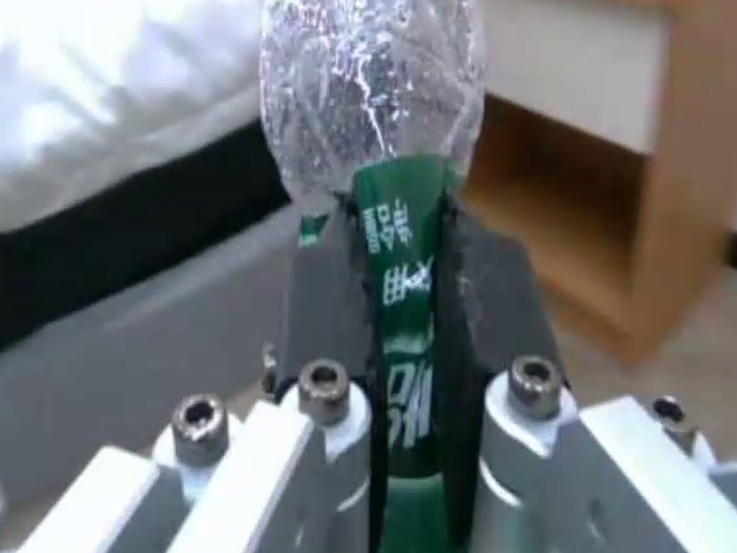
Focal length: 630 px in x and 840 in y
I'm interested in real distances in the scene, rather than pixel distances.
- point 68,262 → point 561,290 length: 74 cm
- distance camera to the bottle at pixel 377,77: 13 cm
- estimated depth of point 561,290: 103 cm
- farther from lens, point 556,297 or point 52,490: point 556,297
